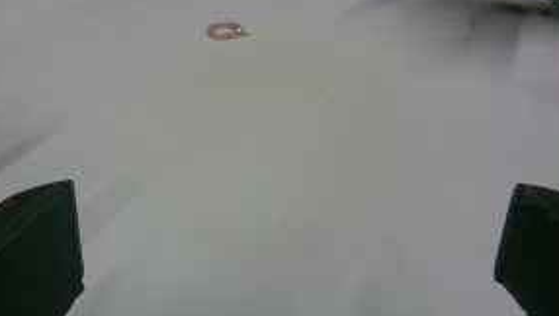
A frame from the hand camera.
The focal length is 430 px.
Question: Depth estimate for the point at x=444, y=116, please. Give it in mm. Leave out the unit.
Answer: 269

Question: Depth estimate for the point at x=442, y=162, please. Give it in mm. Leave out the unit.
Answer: 232

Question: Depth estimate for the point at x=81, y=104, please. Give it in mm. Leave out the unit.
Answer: 247

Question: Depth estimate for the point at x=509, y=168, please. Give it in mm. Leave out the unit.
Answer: 233

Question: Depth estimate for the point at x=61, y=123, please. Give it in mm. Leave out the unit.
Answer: 231

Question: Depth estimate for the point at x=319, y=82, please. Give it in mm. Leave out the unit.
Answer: 289

